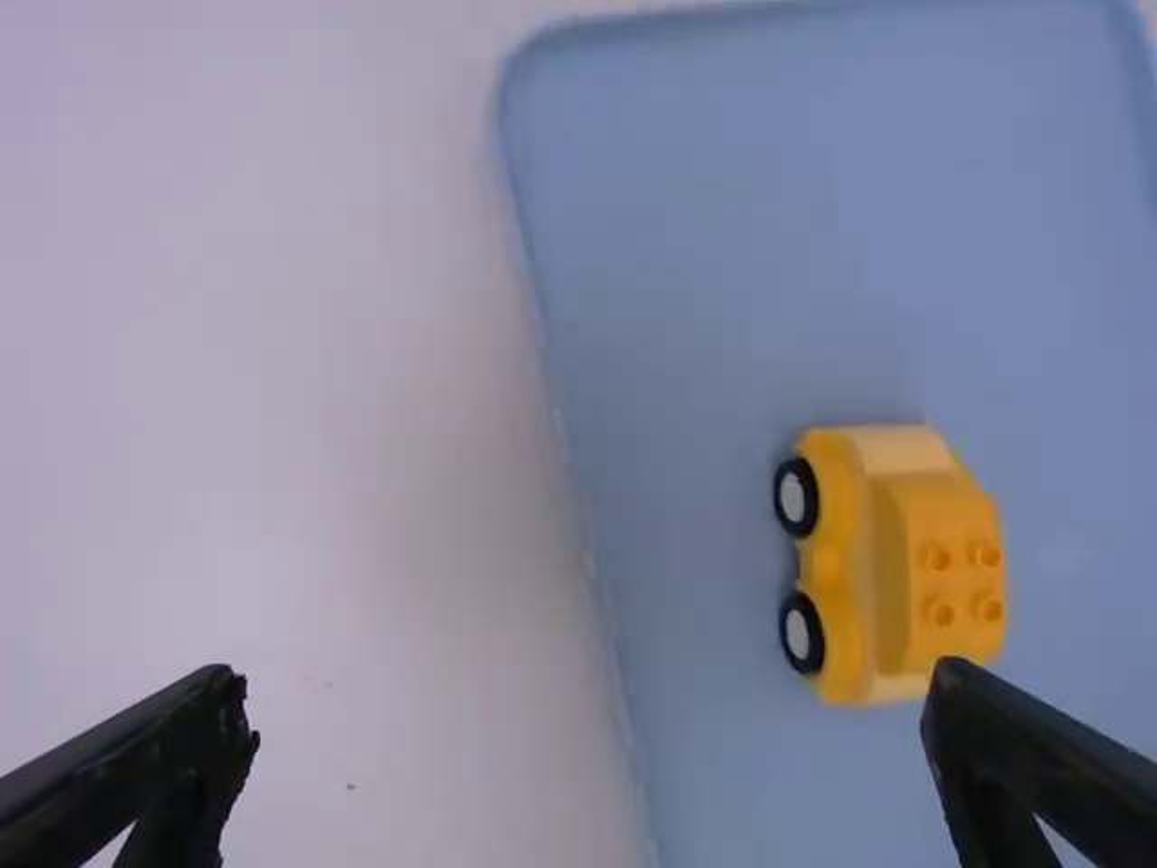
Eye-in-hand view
At what distance from the camera does the car located at (897, 563) appear? Measure in cm. A rough figure will do. Leave out the unit.
Answer: 21
How long would the car located at (897, 563) be if I held it up to a ruler? Measure in cm. A rough figure will do. Leave out the unit.
Answer: 9
